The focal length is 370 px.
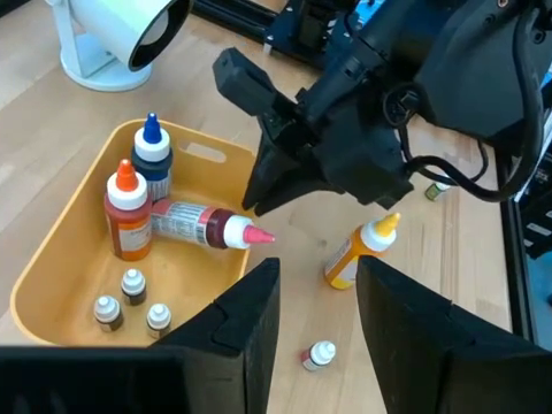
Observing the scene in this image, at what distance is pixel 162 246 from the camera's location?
13.97 inches

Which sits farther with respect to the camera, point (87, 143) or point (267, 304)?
point (87, 143)

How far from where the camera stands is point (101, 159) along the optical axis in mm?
293

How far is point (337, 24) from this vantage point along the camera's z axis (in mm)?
608

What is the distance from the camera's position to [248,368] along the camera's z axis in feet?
0.20

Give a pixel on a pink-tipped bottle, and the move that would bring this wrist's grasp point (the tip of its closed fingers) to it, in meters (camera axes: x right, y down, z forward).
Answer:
(205, 223), offset (-0.072, -0.006, 0.209)

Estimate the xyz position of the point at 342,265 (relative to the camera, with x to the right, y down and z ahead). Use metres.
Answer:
(0.064, 0.056, 0.360)

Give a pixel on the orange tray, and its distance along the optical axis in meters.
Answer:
(50, 270), 0.259 meters

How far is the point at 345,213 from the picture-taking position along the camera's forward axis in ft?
1.46

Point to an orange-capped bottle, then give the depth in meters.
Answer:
(125, 212), 0.279 meters

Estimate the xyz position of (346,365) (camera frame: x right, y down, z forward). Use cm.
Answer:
(6.5, 14.6, 34.0)

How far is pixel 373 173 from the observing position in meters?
0.23

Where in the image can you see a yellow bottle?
[358,250]

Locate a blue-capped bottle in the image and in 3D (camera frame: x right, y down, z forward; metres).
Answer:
(152,155), at (-0.098, -0.040, 0.297)

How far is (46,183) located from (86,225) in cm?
10.9

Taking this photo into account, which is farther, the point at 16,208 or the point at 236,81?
the point at 16,208

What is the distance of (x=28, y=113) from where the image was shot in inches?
15.85

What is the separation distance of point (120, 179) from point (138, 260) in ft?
0.33

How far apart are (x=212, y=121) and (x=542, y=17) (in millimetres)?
360

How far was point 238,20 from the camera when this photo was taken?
0.59m

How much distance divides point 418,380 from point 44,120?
45.3cm

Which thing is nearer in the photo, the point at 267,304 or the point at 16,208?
the point at 267,304
